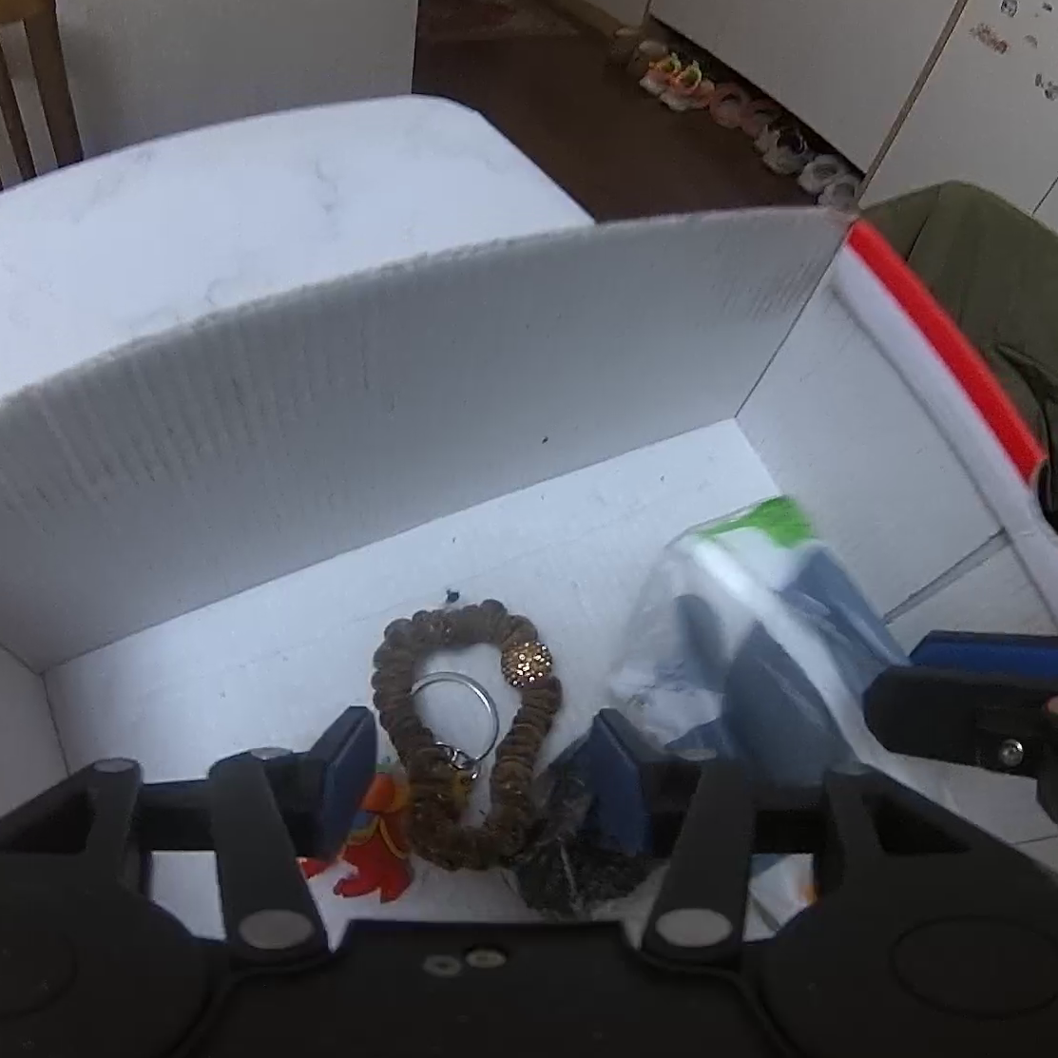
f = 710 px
compared to the brown hair scrunchie, the white cardboard box @ x=162, y=557 is more to the left in this shot.
Toward the white cardboard box @ x=162, y=557, the brown hair scrunchie must move in the image in this vertical direction: up.
